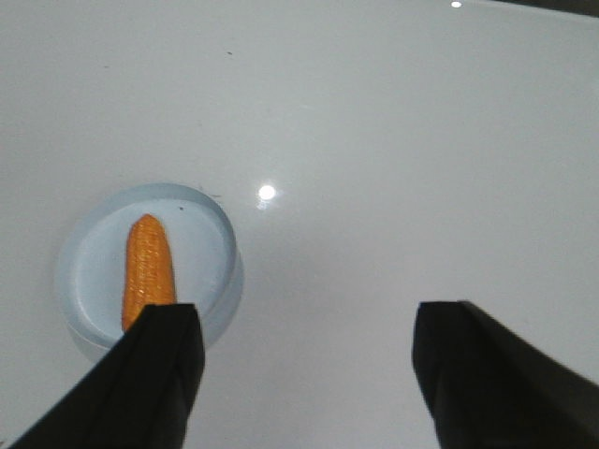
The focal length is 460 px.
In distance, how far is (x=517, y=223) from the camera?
49.8cm

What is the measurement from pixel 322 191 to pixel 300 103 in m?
0.13

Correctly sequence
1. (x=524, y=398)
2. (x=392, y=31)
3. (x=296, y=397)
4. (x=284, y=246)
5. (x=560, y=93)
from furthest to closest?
(x=392, y=31) > (x=560, y=93) > (x=284, y=246) > (x=296, y=397) > (x=524, y=398)

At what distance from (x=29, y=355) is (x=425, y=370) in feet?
1.52

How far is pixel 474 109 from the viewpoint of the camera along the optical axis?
1.856 feet

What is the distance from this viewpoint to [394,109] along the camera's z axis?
569 mm

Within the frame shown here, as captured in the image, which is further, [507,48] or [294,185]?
[507,48]

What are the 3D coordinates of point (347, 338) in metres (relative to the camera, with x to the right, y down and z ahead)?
(0.050, 0.121, 0.449)

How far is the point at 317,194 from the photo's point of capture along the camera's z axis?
520 mm

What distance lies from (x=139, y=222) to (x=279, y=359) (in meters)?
0.20

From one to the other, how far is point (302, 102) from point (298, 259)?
0.21 meters

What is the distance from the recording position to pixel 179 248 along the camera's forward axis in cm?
49.4

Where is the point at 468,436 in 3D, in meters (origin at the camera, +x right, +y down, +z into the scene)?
(0.028, 0.037, 0.076)

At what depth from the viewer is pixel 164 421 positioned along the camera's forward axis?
0.266 feet

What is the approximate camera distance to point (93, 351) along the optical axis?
45.1cm

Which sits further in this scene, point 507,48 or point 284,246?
point 507,48

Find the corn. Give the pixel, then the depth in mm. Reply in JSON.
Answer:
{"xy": [148, 269], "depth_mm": 445}

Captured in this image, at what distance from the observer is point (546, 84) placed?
22.84 inches
